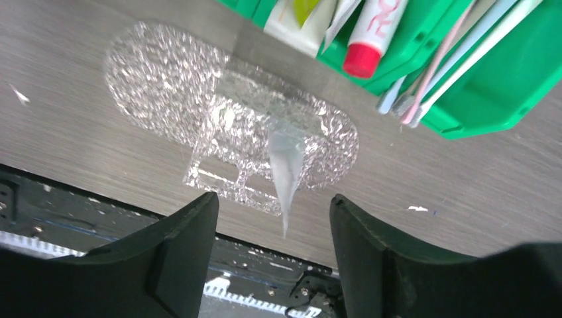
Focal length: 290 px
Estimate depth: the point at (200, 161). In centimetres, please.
25.5

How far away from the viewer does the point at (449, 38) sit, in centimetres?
24.9

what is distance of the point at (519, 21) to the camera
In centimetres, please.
26.1

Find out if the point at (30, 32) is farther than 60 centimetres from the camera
no

